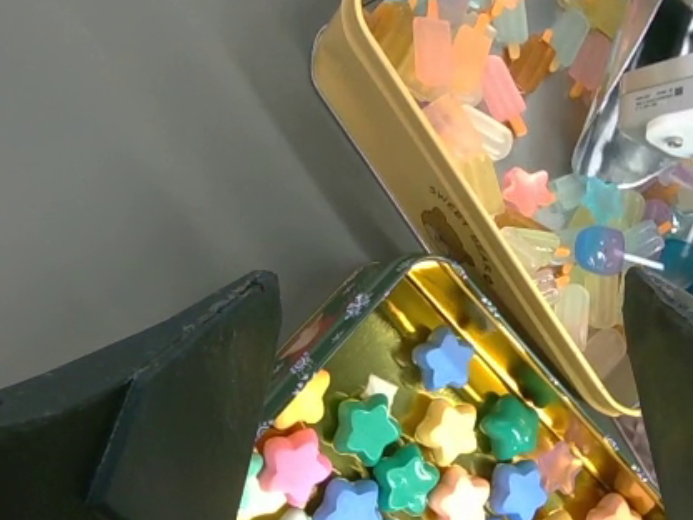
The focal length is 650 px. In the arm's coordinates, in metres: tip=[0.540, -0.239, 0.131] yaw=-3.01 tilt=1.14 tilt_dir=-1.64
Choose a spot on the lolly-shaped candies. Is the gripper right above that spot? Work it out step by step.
Lolly-shaped candies: at (470, 52)
Where the gripper would land: (380, 302)
Gap right in the image ~ 0.045 m
Gap up in the image ~ 0.106 m
Image right, in the arm's axes = (cos(yaw), sin(yaw)) = (cos(-3.01), sin(-3.01)) = (-0.991, -0.131)
Image up, in the arm's axes = (-sin(yaw), cos(yaw)) = (0.131, -0.991)
Move = gap right * image right + gap up * image up = 0.045 * (-0.991, -0.131) + 0.106 * (0.131, -0.991) = (-0.031, -0.111) m
Target = tip + move = (0.540, -0.239) + (-0.031, -0.111) = (0.509, -0.350) m
Distance to move = sqrt((-0.031)**2 + (-0.111)**2) = 0.115 m
Lined up (within 0.02 m)? 0.115 >= 0.02, so no
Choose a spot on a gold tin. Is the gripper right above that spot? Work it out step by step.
Gold tin: at (412, 169)
Where the gripper would land: (380, 302)
Gap right in the image ~ 0.015 m
Gap up in the image ~ 0.048 m
Image right, in the arm's axes = (cos(yaw), sin(yaw)) = (cos(-3.01), sin(-3.01)) = (-0.991, -0.131)
Image up, in the arm's axes = (-sin(yaw), cos(yaw)) = (0.131, -0.991)
Move = gap right * image right + gap up * image up = 0.015 * (-0.991, -0.131) + 0.048 * (0.131, -0.991) = (-0.009, -0.050) m
Target = tip + move = (0.540, -0.239) + (-0.009, -0.050) = (0.531, -0.289) m
Distance to move = sqrt((-0.009)**2 + (-0.050)**2) = 0.051 m
Lined up (within 0.02 m)? 0.051 >= 0.02, so no
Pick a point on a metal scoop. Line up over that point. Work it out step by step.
Metal scoop: at (632, 135)
Where the gripper would land: (380, 302)
Gap right in the image ~ 0.101 m
Gap up in the image ~ 0.068 m
Image right, in the arm's axes = (cos(yaw), sin(yaw)) = (cos(-3.01), sin(-3.01)) = (-0.991, -0.131)
Image up, in the arm's axes = (-sin(yaw), cos(yaw)) = (0.131, -0.991)
Move = gap right * image right + gap up * image up = 0.101 * (-0.991, -0.131) + 0.068 * (0.131, -0.991) = (-0.091, -0.081) m
Target = tip + move = (0.540, -0.239) + (-0.091, -0.081) = (0.449, -0.320) m
Distance to move = sqrt((-0.091)**2 + (-0.081)**2) = 0.122 m
Lined up to begin with (within 0.02 m)? 0.122 >= 0.02, so no
